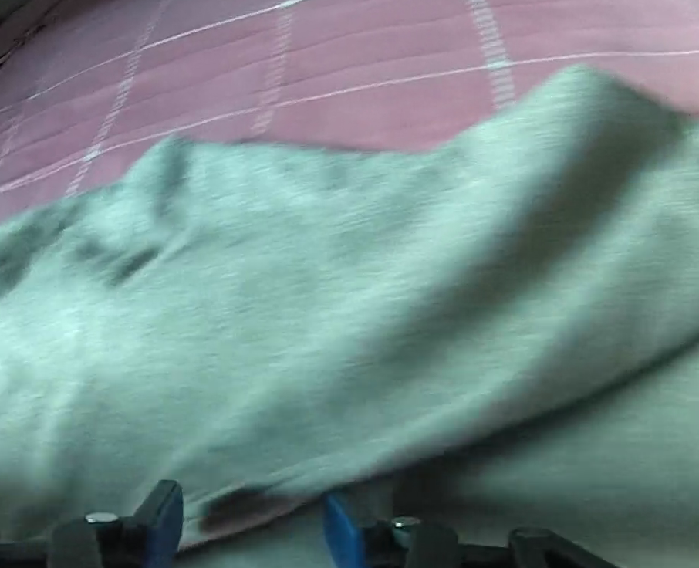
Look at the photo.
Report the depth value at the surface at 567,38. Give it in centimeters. It's 32.7 centimeters away.
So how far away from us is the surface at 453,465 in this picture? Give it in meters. It's about 0.159 meters away.
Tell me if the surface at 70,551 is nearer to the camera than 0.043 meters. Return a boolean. false
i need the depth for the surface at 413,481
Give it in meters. Looks like 0.157 meters.
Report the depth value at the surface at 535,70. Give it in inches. 12.3 inches from the camera.
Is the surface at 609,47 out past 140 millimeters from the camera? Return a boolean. true
